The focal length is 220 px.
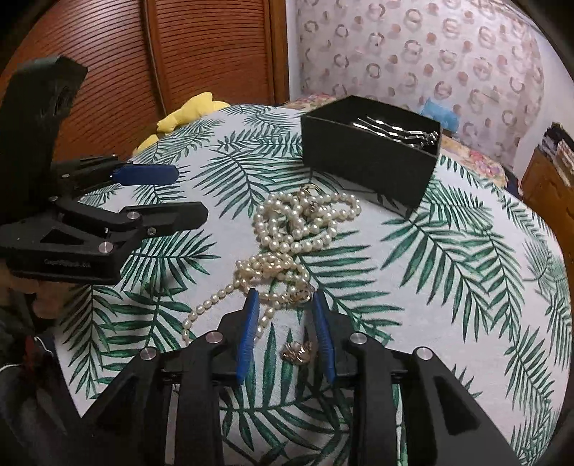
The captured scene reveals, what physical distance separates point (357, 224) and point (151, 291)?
167 mm

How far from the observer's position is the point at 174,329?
121mm

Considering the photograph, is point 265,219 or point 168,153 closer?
point 265,219

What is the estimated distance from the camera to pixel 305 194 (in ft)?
0.60

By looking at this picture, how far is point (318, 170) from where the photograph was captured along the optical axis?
0.22 meters

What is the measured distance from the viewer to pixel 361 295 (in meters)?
0.13

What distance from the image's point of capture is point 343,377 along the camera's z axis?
0.203 feet

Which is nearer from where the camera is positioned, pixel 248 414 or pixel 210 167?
pixel 248 414

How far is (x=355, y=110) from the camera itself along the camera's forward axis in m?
0.25

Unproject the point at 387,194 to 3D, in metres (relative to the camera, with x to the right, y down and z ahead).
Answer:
(0.093, -0.044, 0.185)

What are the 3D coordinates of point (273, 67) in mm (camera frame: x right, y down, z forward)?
(-76, -1069, 1038)

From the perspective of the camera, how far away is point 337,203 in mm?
185

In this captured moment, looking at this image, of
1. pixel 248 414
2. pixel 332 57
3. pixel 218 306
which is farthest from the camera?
pixel 332 57

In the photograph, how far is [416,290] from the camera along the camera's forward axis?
129 millimetres

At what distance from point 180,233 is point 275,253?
0.09 metres

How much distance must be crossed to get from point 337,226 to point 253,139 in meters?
0.19

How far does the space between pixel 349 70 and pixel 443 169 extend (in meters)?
1.99
